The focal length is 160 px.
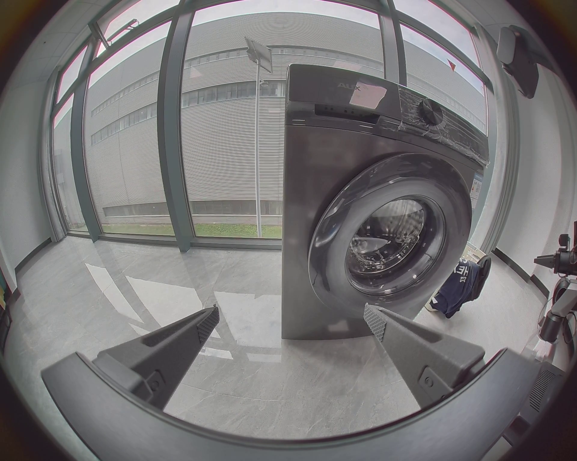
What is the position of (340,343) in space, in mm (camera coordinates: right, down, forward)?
(209, 472, 552)

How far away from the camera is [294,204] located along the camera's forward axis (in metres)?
0.312

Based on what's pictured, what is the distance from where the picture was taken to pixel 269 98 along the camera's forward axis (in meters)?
0.783

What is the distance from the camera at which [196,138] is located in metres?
0.874

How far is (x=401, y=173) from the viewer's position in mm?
272

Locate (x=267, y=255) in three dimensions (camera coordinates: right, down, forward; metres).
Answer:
(-0.160, 0.181, 1.122)

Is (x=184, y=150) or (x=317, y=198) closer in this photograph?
(x=317, y=198)

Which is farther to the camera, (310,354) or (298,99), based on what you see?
(310,354)

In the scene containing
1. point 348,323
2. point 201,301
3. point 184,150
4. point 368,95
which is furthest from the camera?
point 184,150

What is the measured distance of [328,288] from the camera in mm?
374

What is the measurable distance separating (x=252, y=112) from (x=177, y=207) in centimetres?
82.0

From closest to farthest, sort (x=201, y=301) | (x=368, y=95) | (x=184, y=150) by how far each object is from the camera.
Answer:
(x=368, y=95), (x=201, y=301), (x=184, y=150)

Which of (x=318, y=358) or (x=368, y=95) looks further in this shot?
(x=318, y=358)

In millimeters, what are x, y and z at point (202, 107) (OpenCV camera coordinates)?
(-581, -817, 783)

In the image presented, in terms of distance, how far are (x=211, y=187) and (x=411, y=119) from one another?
114.5 cm

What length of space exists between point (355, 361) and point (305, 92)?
826mm

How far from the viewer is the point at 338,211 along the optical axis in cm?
28.1

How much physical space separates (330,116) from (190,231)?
1.274 meters

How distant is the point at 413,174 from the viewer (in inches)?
10.75

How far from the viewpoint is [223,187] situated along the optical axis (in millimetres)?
1035

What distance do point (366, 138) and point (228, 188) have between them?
3.238ft

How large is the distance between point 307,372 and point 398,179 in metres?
0.669

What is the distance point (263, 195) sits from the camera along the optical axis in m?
1.067
